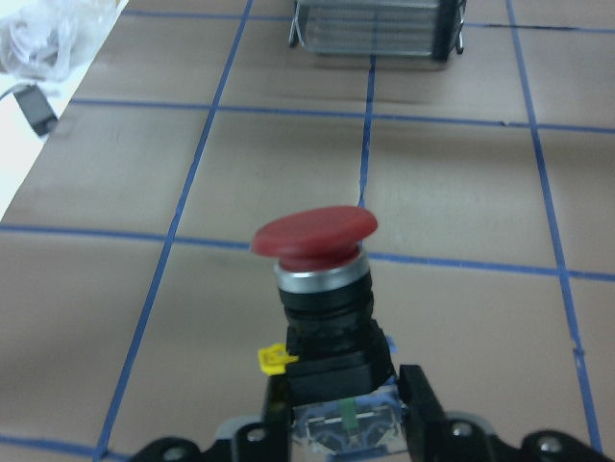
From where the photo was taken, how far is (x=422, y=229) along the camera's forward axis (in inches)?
22.00

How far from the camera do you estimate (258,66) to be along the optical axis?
73.9 centimetres

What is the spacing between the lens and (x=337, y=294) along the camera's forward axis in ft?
0.45

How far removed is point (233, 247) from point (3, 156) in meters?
0.40

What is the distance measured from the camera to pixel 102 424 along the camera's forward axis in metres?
0.45

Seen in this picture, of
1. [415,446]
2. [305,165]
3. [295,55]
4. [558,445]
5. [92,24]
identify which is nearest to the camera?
[558,445]

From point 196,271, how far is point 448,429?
0.46m

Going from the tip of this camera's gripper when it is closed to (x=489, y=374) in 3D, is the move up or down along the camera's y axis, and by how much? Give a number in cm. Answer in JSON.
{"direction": "down", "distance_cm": 9.0}

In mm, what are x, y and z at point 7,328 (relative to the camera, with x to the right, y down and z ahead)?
(-348, 110, 510)

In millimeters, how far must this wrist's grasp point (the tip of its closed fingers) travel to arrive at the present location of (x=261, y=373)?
331

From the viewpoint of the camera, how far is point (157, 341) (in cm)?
49.5

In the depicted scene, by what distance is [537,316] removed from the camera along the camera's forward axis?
493 millimetres

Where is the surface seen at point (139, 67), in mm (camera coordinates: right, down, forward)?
(-286, -277, 749)

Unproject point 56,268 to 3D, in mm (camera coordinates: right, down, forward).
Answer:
(-314, 44, 550)

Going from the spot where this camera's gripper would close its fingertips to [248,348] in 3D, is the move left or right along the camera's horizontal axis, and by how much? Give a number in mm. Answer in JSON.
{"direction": "left", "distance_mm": 80}

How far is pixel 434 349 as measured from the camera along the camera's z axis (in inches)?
18.82

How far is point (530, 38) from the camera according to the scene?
75.1 centimetres

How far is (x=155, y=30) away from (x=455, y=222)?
62.9 cm

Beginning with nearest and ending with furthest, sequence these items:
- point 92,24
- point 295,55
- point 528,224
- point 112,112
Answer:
point 528,224
point 112,112
point 295,55
point 92,24

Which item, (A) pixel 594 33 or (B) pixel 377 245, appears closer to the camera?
(B) pixel 377 245

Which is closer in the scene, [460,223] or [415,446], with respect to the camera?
[415,446]

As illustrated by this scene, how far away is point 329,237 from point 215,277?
42.2 centimetres

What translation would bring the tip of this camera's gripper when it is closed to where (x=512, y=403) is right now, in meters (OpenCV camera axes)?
(0.190, 0.114, 0.286)

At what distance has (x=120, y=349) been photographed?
491 millimetres

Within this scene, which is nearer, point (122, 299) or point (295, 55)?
point (122, 299)

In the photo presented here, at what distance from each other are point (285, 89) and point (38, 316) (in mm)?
465

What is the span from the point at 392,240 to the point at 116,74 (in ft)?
1.77
